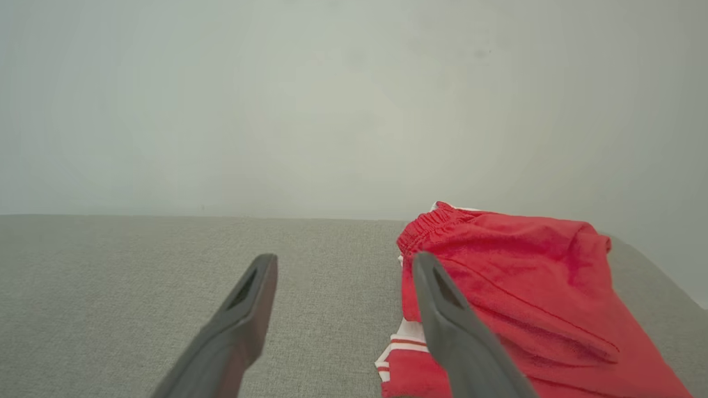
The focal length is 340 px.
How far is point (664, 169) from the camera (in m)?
0.538
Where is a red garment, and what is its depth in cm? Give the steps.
Location: (524, 263)
Edges: (416, 219), (692, 397)
Apparent size = √((692 - 416)² + (397 - 219)²) = 328 px
Real size ≈ 20.9 cm
Distance from the camera = focal length × real size / apparent size = 340 × 20.9 / 328 = 21.7 cm
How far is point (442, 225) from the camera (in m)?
0.254
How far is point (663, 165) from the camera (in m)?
0.535
